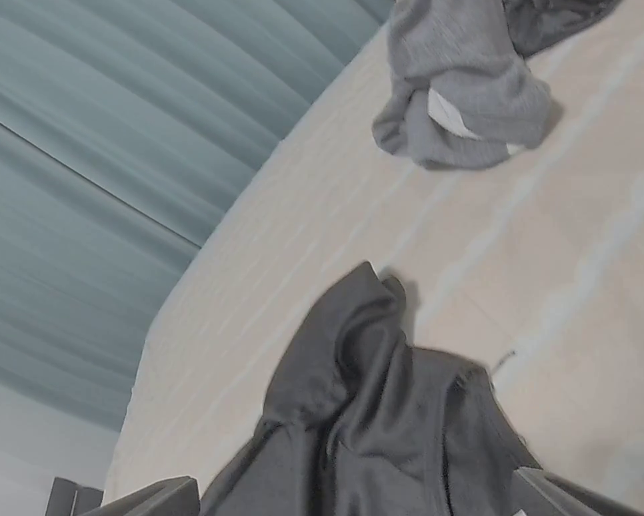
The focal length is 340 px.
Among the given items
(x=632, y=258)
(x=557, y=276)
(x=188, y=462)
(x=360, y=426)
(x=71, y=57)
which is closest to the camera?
(x=632, y=258)

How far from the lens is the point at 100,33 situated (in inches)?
42.37

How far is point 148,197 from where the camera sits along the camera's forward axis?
140.0cm

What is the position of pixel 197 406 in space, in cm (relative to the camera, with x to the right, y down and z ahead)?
(-18.6, 21.1, 45.9)

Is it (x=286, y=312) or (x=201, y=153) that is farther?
(x=201, y=153)

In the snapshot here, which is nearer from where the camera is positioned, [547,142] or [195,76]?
[547,142]

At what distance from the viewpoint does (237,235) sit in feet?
2.718

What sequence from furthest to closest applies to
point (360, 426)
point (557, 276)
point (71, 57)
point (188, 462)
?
point (71, 57)
point (188, 462)
point (360, 426)
point (557, 276)

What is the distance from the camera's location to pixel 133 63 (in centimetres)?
115.9

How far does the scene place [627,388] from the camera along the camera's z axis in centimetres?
10.4

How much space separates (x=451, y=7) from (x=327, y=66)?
1.164 meters

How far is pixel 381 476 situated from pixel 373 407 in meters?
0.044

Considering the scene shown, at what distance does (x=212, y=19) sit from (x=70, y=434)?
247.8 cm

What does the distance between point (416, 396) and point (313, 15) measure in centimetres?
142.3

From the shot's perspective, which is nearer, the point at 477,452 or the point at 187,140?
the point at 477,452

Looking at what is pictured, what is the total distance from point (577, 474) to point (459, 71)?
0.899 feet

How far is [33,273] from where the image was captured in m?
1.437

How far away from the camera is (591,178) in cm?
17.2

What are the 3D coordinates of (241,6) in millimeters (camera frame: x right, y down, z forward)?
(-303, -933, 1135)

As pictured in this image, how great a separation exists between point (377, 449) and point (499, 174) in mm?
211

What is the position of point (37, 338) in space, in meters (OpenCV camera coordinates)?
(-1.627, 0.395, 1.610)

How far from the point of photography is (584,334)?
13.3 centimetres

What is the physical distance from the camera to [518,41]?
282mm
